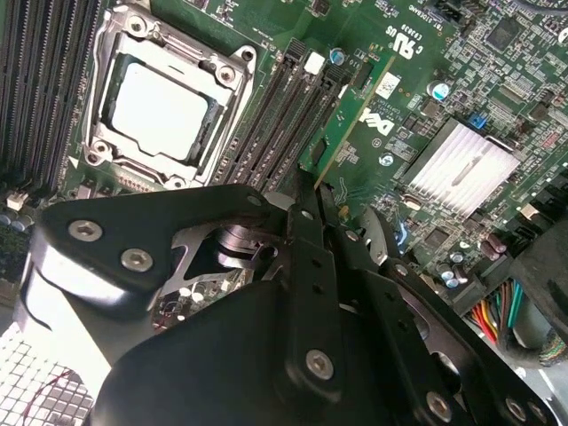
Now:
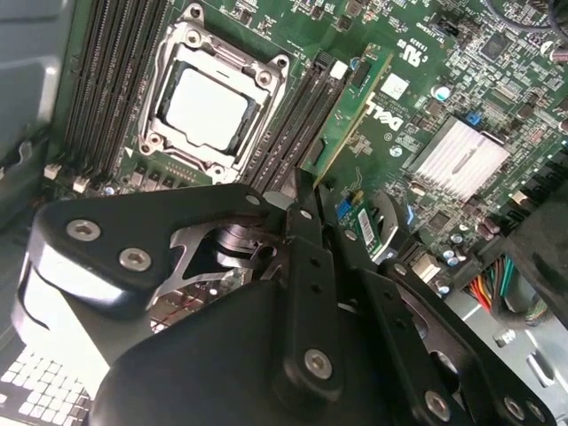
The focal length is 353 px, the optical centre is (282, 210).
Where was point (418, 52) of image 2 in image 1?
[411, 42]
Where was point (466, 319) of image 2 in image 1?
hidden
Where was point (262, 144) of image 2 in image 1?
[228, 152]
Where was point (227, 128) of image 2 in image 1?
[186, 134]
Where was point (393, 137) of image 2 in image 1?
[382, 143]
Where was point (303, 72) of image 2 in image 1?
[273, 66]
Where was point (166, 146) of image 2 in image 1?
[116, 156]
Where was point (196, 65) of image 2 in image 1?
[143, 58]
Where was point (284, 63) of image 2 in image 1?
[250, 56]
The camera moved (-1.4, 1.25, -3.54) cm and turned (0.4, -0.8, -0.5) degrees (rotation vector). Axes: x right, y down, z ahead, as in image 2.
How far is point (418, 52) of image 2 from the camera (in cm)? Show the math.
Same point in image 1: (411, 42)
Lens distortion: small
Corrected for the turn = (411, 42) rotated by (-0.4, 0.8, 0.5) degrees = (418, 45)
Shift in y = 45 - 52 = -7 px, too small to triangulate
Depth by eye: about 20.4 cm
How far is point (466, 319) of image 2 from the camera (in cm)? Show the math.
Same point in image 1: hidden, so can't triangulate
Depth by eye: about 26.9 cm
